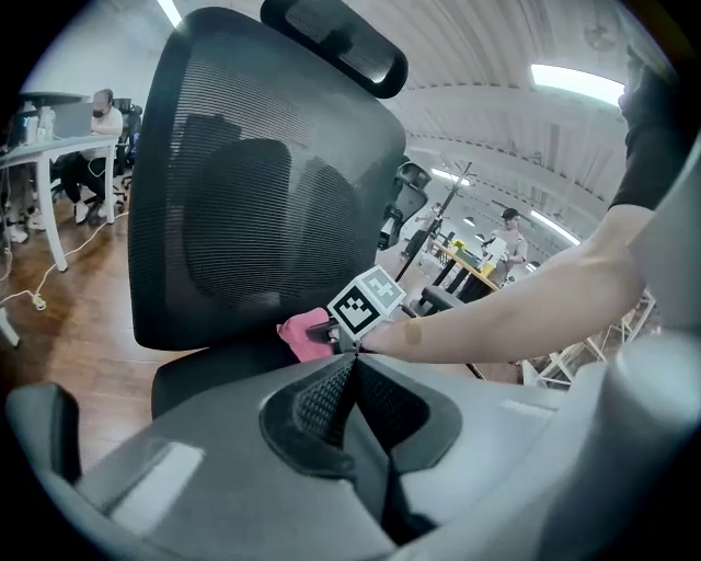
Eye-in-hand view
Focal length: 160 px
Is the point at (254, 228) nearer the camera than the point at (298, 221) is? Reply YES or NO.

YES

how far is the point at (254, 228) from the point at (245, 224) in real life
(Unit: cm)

1.3

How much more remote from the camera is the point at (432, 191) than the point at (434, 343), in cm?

354.8

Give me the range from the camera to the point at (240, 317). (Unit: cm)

24.4

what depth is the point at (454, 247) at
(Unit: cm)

153.3

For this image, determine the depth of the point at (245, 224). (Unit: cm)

18.8

